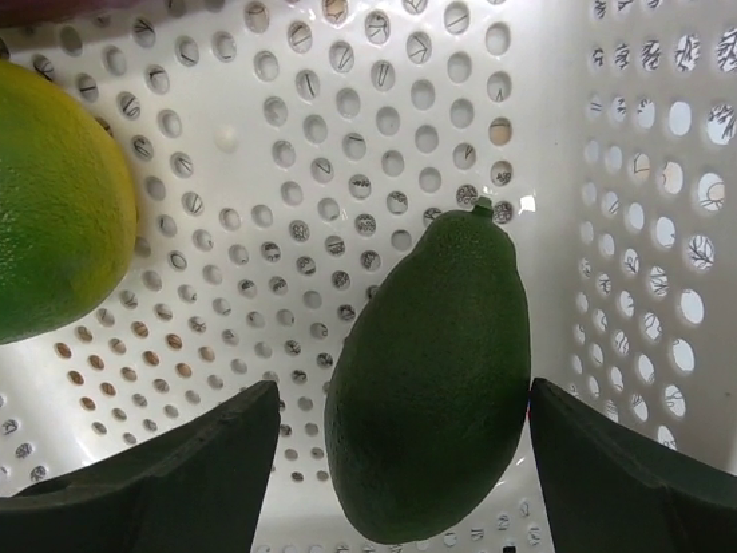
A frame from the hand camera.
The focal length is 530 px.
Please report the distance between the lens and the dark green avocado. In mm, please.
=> 127 mm
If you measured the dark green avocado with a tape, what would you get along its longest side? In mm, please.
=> 85 mm
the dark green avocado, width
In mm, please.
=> 53 mm
